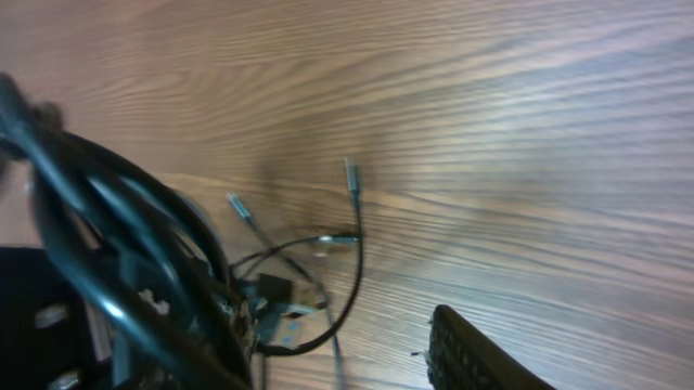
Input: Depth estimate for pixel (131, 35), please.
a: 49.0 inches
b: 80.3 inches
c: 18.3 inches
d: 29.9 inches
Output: c
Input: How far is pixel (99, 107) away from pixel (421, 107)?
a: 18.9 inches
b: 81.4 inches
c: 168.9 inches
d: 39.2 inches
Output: a
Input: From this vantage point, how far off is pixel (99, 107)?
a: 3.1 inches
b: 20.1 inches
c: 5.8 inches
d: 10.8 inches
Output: b
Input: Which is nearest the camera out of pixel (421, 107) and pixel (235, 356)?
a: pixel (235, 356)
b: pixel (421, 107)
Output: a
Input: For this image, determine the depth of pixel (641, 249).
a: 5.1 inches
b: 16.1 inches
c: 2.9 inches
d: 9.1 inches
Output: d
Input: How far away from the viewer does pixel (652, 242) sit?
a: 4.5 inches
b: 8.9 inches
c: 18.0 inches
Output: b
